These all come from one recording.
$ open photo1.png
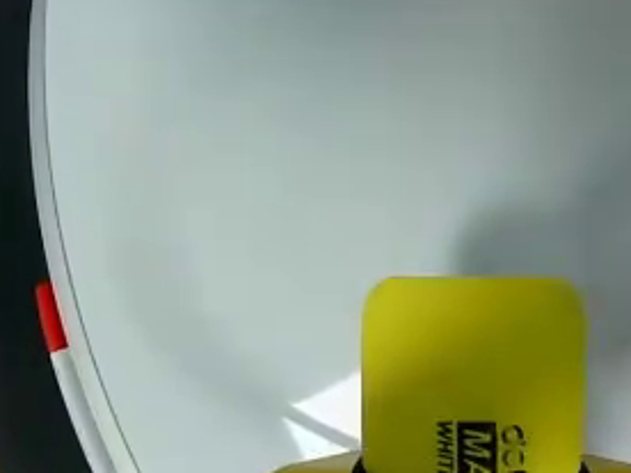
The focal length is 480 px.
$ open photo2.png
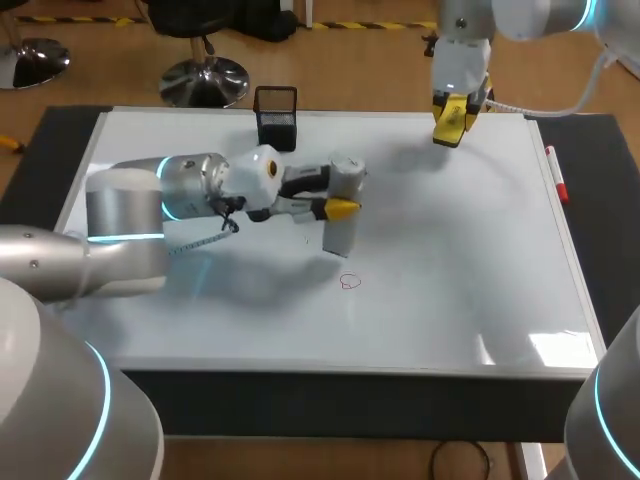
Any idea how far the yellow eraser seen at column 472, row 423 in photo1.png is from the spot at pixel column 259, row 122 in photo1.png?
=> Approx. 15.4 cm
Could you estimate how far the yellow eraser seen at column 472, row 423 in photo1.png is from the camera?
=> Approx. 8.7 cm
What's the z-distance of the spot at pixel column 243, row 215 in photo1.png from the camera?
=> Approx. 20.1 cm
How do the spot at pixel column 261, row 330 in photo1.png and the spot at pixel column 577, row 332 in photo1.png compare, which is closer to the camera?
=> The spot at pixel column 577, row 332 in photo1.png
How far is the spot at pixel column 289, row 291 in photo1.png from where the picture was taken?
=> Approx. 19.1 cm
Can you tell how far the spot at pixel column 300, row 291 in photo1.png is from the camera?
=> Approx. 18.9 cm
